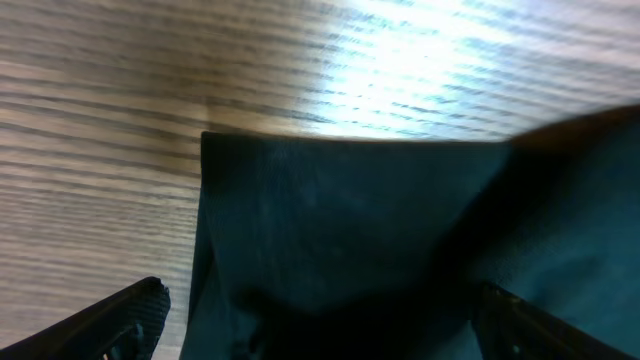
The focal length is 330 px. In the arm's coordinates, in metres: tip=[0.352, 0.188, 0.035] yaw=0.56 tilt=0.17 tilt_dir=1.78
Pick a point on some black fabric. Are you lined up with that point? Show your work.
Black fabric: pixel (356, 231)
Spot straight below the gripper: (313, 232)
Error right in the picture ≈ 0.019 m
Error up in the picture ≈ 0.000 m
Picture right, in the arm's axes = (cos(yaw), sin(yaw)) = (cos(0.56), sin(0.56)) = (0.847, 0.531)
Picture up, in the arm's axes = (-sin(yaw), cos(yaw)) = (-0.531, 0.847)
Move = error right × picture right + error up × picture up = 0.019 × (0.847, 0.531) + 0.000 × (-0.531, 0.847) = (0.016, 0.010) m
New position = tip + move = (0.352, 0.188) + (0.016, 0.010) = (0.368, 0.198) m
Length of the move = √(0.016² + 0.010²) = 0.019 m
Lined up (within 0.02 m)? 0.019 < 0.02, so yes
